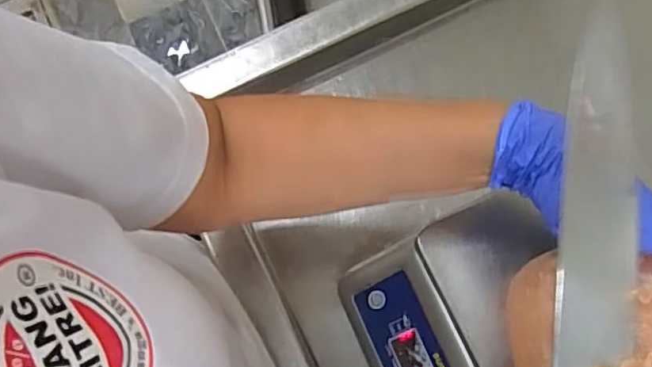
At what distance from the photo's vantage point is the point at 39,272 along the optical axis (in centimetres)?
23.3

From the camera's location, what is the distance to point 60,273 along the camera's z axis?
0.795 feet

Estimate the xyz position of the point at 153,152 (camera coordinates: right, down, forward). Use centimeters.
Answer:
(-8.6, -1.5, 31.4)

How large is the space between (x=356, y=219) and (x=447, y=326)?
14.8 centimetres

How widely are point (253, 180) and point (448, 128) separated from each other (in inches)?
4.75

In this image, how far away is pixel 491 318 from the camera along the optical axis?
408mm

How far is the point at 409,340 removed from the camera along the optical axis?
46.4cm

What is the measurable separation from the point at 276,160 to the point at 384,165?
64mm

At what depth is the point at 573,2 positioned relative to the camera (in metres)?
0.569

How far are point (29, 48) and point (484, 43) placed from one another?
0.426 metres

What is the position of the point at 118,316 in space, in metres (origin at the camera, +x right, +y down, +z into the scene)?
(-0.084, 0.056, 0.253)

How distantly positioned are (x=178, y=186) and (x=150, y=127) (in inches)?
1.76

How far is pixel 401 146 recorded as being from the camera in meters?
0.349

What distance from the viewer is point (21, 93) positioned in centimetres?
25.1

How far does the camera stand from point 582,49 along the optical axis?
1.834 ft

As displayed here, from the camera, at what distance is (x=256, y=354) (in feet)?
1.418

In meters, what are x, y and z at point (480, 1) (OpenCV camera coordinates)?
(0.155, -0.179, 0.589)
